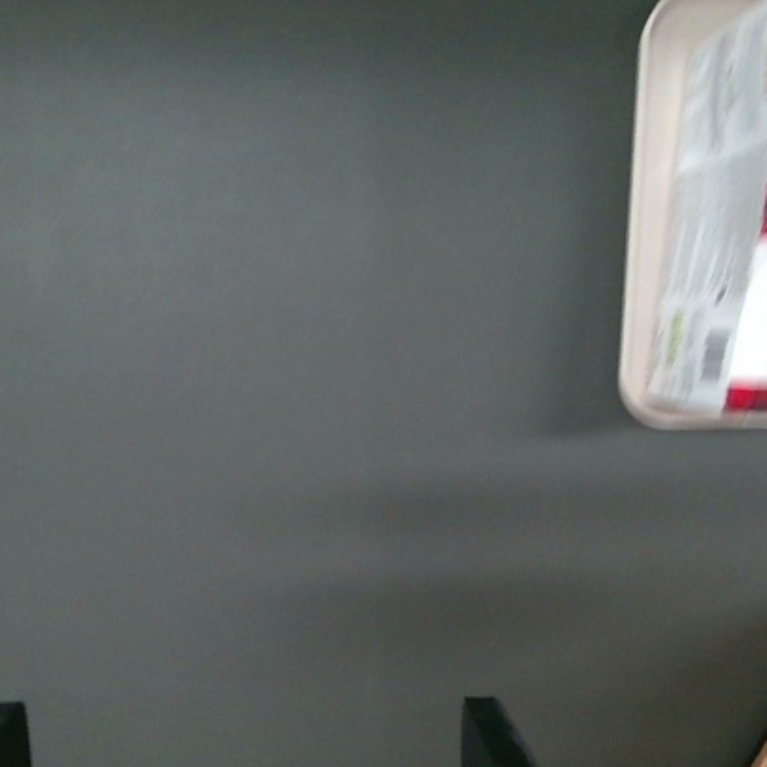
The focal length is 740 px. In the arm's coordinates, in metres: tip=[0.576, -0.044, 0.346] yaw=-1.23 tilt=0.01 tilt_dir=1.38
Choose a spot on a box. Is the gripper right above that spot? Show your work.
Box: at (748, 209)
Spot straight below the gripper: (277, 464)
Gap right in the picture ≈ 0.261 m
Gap up in the picture ≈ 0.149 m
Picture right, in the arm's axes = (cos(yaw), sin(yaw)) = (cos(-1.23), sin(-1.23)) = (0.334, -0.942)
Picture up, in the arm's axes = (-sin(yaw), cos(yaw)) = (0.942, 0.334)
Move = gap right · picture right + gap up · picture up = 0.261 · (0.334, -0.942) + 0.149 · (0.942, 0.334) = (0.228, -0.196) m
Target = tip + move = (0.576, -0.044) + (0.228, -0.196) = (0.804, -0.240) m
Distance to move = √(0.228² + (-0.196)²) = 0.301 m
Lined up (within 0.02 m)? 0.301 ≥ 0.02, so no
